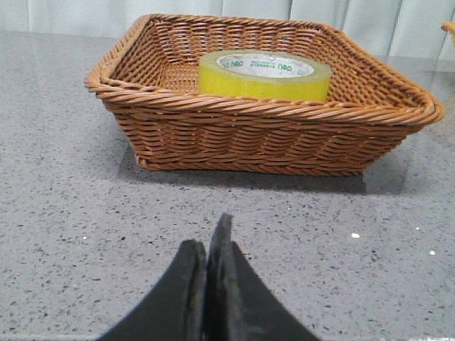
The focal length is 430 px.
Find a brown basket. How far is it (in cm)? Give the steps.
Pixel: (176, 126)
Edges: (89, 89), (438, 100)
Span in the image = √((438 − 89)² + (100 − 89)²) = 349 px
True span ≈ 22.8 cm
Depth = focal length × true span ÷ span in the image = 430 × 22.8 ÷ 349 = 28.1 cm
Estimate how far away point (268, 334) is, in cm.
6.7
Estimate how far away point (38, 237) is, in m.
0.24
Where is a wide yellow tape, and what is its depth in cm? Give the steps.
Pixel: (306, 78)
Edges: (198, 70), (330, 78)
Span in the image = √((330 − 198)² + (78 − 70)²) = 132 px
True span ≈ 10.4 cm
Depth = focal length × true span ÷ span in the image = 430 × 10.4 ÷ 132 = 33.9 cm
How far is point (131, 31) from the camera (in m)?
0.44
